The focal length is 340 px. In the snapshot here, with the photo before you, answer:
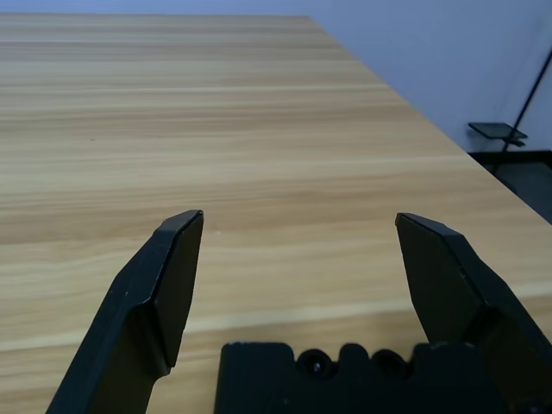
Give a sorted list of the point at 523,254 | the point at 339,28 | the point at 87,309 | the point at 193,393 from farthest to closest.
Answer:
the point at 339,28, the point at 523,254, the point at 87,309, the point at 193,393

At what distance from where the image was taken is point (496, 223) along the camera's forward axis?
0.870 ft

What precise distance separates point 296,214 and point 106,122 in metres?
0.257

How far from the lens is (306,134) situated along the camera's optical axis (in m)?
0.360

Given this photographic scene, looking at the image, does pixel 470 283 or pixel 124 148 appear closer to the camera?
pixel 470 283

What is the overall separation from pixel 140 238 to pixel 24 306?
7.5 centimetres

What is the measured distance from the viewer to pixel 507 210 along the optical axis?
0.279 metres

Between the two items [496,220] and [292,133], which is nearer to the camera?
[496,220]

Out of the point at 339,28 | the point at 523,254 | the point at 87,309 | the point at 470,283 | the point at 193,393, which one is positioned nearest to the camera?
the point at 470,283

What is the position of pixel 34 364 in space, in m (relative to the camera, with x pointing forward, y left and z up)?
(0.164, 0.115, -0.077)

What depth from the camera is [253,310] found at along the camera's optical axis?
0.189 metres

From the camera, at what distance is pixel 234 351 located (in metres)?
0.063

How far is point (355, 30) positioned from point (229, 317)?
0.918 m

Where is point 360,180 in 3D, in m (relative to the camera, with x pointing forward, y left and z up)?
(0.292, -0.077, 0.022)

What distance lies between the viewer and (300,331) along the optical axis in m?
0.181

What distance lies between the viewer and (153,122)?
0.386 metres

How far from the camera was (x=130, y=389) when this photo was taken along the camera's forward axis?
0.245 feet

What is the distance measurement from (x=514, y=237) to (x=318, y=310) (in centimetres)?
17.3

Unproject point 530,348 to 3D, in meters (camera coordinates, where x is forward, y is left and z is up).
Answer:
(0.069, -0.053, -0.029)

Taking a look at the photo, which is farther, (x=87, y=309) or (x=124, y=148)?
(x=124, y=148)

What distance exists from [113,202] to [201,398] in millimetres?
178

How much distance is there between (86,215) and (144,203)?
0.043 metres

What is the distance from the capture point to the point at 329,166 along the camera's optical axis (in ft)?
1.018
